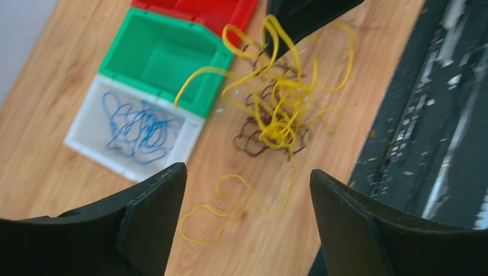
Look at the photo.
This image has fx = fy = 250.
Input: The white plastic bin at x=136, y=135 doesn't move. Which way, right or left, does the red plastic bin at x=214, y=14 need to travel in the image to reach it?
(A) right (B) left
Output: B
Input: Which direction, right or left, takes the gripper farther from the green plastic bin at x=165, y=46?
(A) left (B) right
Output: B
